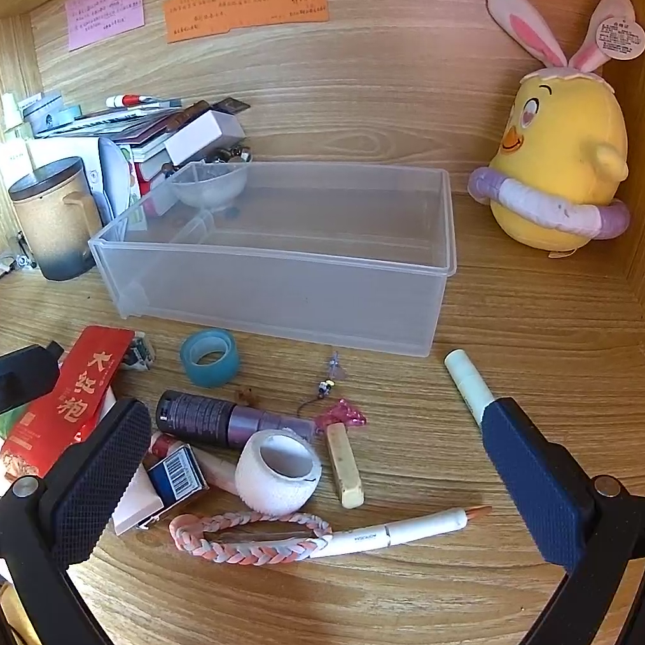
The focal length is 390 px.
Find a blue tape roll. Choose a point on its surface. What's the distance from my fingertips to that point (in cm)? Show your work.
Where the fingertips would meet: at (318, 400), depth ≈ 12.9 cm
Blue tape roll: at (210, 357), depth ≈ 26.3 cm
Forward = object depth − fingertip depth = 26.3 − 12.9 = 13.4 cm
Right of the fingertips ≈ -7.4 cm
Down from the fingertips ≈ 0.9 cm
Total distance = √(forward² + right² + down²) = √(13.4² + (-7.4)² + 0.9²) = 15.3 cm
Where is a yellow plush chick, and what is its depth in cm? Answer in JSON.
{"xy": [558, 170], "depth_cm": 25.8}
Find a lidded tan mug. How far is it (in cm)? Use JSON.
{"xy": [56, 221], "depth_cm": 32.3}
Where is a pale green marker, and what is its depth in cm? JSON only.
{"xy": [466, 383], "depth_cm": 21.5}
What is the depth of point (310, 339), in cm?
26.9
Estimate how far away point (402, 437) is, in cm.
20.5
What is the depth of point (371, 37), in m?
0.361
